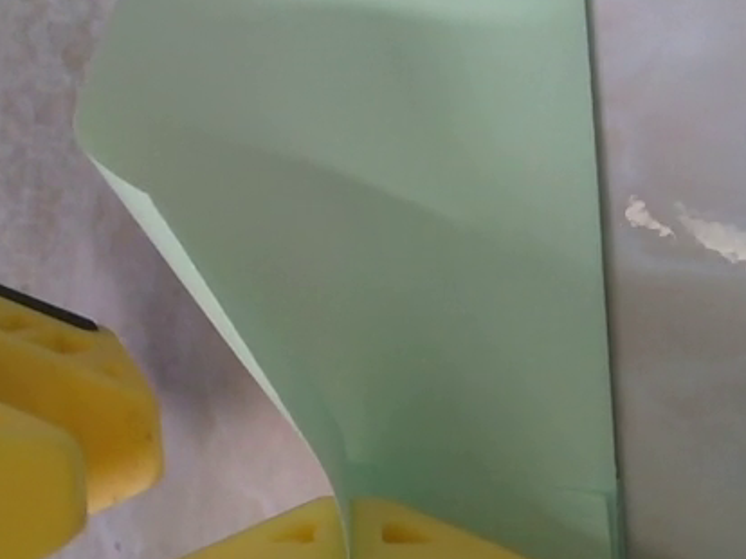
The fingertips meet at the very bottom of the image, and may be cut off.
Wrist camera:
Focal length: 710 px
sideways and vertical correction to aim the gripper at the paper at column 386, row 240? Answer in metres. right: 0.005 m and up: 0.029 m
What's the camera depth reading for the paper at column 386, row 240? Answer in metres. 0.109 m
